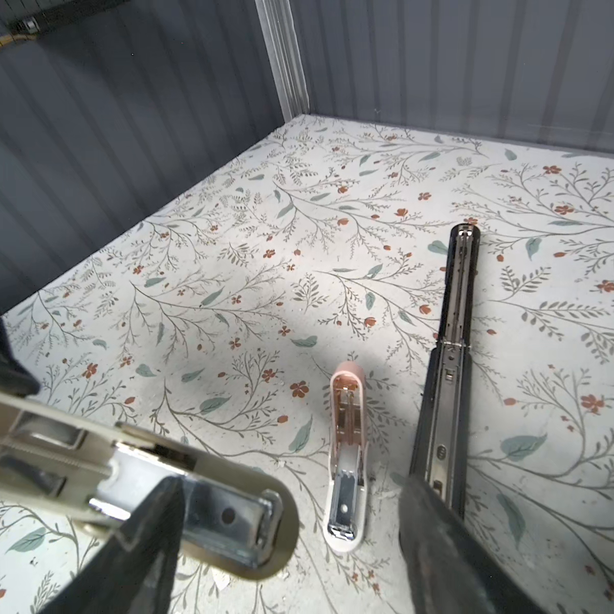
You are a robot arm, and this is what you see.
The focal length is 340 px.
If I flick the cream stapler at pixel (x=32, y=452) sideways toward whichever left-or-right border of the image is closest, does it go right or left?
Left.
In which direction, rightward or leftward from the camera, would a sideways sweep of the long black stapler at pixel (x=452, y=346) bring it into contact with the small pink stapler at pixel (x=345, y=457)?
Leftward.
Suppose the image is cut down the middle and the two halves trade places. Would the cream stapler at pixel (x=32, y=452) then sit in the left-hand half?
No.
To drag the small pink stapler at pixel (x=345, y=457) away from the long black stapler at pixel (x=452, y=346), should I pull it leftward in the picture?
Yes.
